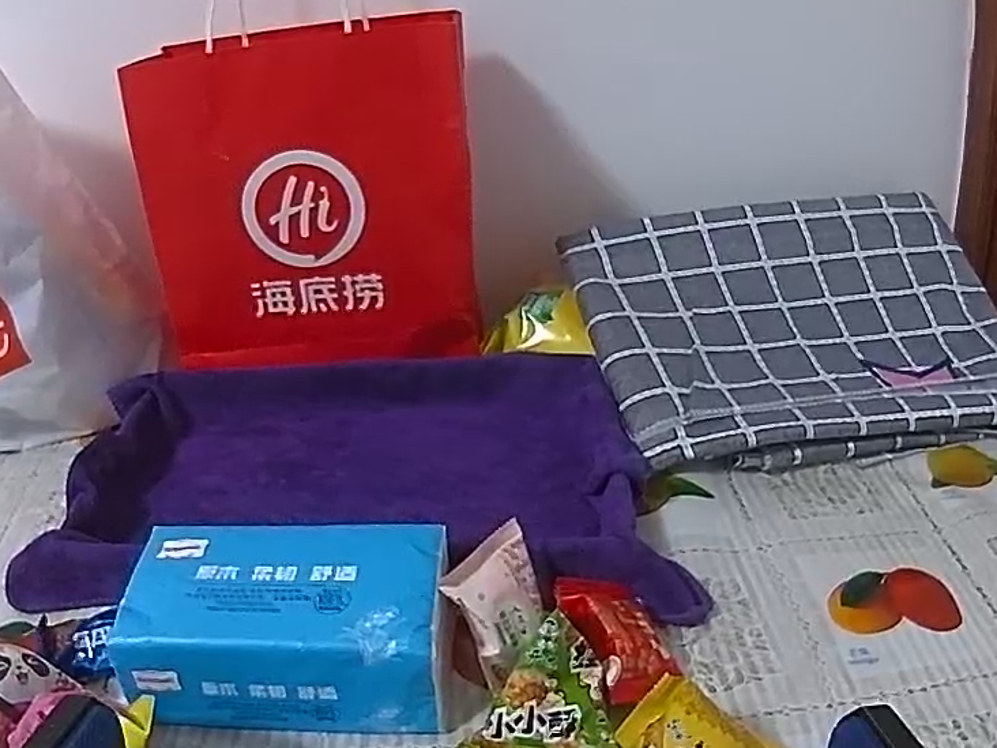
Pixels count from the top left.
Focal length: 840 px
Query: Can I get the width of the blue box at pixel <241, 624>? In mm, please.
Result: 98 mm
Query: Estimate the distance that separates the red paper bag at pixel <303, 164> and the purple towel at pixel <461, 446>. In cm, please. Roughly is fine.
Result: 22 cm
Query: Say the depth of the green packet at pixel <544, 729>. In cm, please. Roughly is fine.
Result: 34 cm
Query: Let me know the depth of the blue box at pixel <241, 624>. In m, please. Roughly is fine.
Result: 0.36 m
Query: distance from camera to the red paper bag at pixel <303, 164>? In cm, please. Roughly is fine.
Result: 52 cm
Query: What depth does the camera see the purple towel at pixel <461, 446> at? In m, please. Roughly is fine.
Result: 0.56 m
